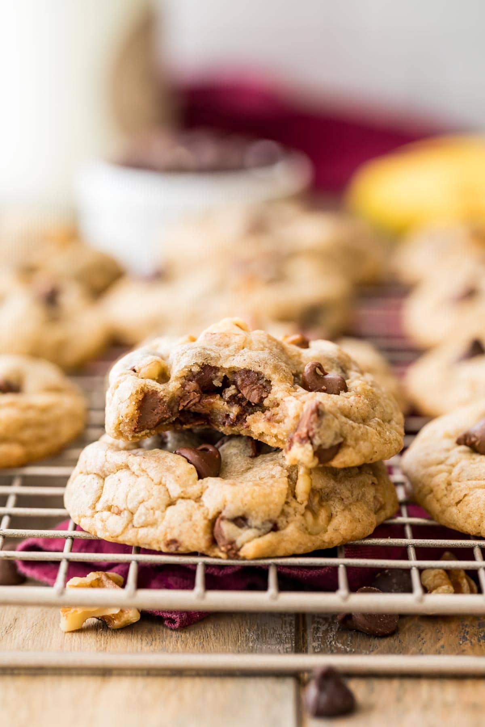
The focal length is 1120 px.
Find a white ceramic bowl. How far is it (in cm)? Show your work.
Position in the image: (167, 202)
Opposite edges: (80, 221), (311, 171)
Span in the image = √((311 - 80)² + (221 - 171)²) = 236 px
True span ≈ 9.5 cm
Depth = focal length × true span / span in the image = 1120 × 9.5 / 236 = 45.1 cm
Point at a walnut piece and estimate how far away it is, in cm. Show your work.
Position in the image: (101, 613)
Opposite edges: (60, 609), (136, 608)
Span in the image = √((136 - 60)² + (609 - 608)²) = 76 px
True span ≈ 1.7 cm
Depth = focal length × true span / span in the image = 1120 × 1.7 / 76 = 25.1 cm
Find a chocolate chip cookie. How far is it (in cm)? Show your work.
Position in the image: (222, 497)
Opposite edges: (68, 488), (396, 506)
Span in the image = √((396 - 68)² + (506 - 488)²) = 328 px
True span ≈ 7.2 cm
Depth = focal length × true span / span in the image = 1120 × 7.2 / 328 = 24.6 cm
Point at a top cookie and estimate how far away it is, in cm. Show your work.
Position in the image: (256, 395)
Opposite edges: (110, 373), (401, 417)
Span in the image = √((401 - 110)² + (417 - 373)²) = 294 px
True span ≈ 6.5 cm
Depth = focal length × true span / span in the image = 1120 × 6.5 / 294 = 24.8 cm
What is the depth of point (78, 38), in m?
0.47
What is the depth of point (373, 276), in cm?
41.8
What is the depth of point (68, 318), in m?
0.36
